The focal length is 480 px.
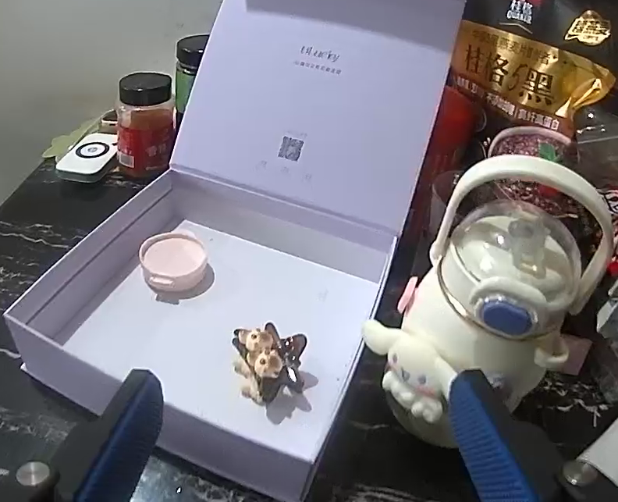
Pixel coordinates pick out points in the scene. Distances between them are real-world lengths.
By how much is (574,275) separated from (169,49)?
21.46 inches

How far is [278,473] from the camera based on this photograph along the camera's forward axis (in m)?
0.25

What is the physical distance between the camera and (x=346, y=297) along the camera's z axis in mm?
415

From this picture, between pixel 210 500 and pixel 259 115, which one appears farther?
pixel 259 115

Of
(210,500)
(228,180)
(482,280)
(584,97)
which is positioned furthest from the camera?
(228,180)

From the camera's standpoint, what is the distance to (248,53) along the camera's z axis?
414mm

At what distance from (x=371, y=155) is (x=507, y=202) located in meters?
0.17

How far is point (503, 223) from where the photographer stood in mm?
244

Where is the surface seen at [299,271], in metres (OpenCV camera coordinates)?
(-0.009, 0.018, 0.433)

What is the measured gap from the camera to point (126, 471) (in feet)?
0.29

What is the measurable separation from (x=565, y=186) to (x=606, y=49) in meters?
0.17

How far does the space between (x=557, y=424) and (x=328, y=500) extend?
0.20m

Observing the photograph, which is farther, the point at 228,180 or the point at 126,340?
the point at 228,180

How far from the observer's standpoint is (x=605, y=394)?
0.35m

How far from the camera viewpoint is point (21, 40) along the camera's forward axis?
558 millimetres

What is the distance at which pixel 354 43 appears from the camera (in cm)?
39.4

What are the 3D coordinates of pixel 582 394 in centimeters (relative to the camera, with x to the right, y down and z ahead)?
(23.9, 12.6, 35.7)

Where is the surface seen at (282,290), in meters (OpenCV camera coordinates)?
(-0.023, 0.034, 0.410)

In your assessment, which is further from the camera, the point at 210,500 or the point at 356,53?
the point at 356,53

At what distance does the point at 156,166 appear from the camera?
513 mm

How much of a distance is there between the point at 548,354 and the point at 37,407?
0.33 m

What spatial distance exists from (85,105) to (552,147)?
1.970ft

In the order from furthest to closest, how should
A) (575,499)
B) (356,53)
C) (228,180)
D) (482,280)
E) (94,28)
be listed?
1. (94,28)
2. (228,180)
3. (356,53)
4. (482,280)
5. (575,499)
